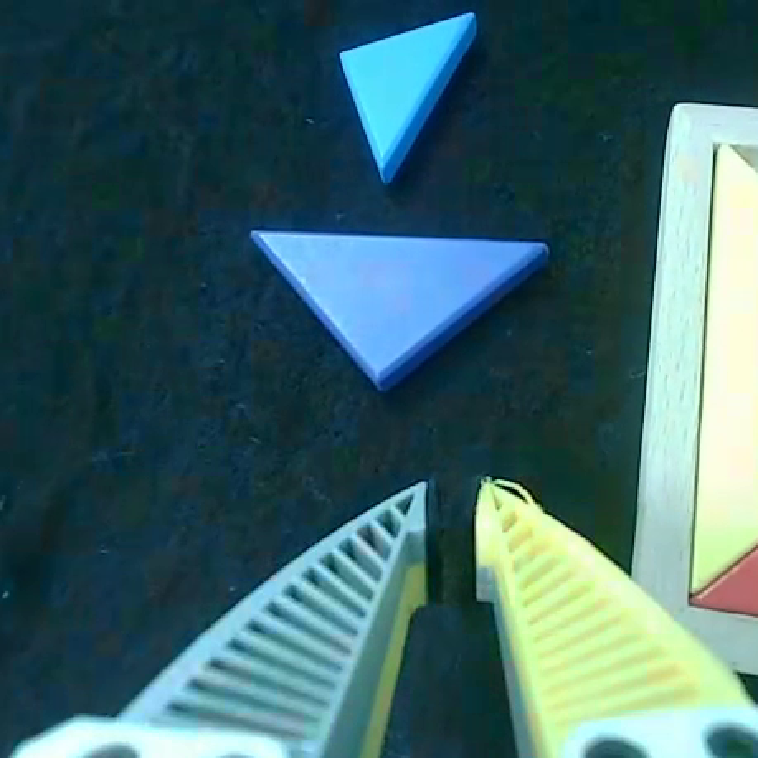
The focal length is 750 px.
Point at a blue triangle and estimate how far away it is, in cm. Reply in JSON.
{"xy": [392, 296], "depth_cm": 15.7}
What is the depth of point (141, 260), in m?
0.174
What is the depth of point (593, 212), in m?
0.169
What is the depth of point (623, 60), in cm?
18.0
